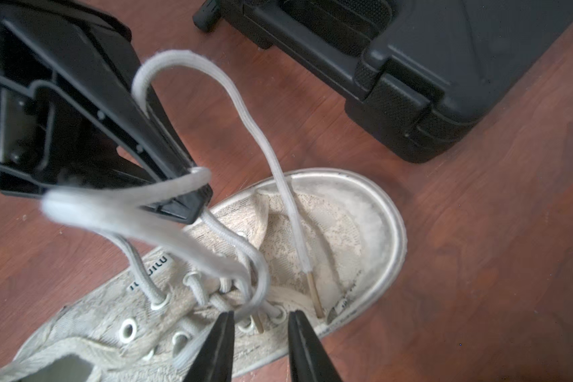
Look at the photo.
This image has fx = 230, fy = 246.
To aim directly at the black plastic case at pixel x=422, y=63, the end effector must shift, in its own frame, up.
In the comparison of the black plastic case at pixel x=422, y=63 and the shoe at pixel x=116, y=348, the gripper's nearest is the shoe.
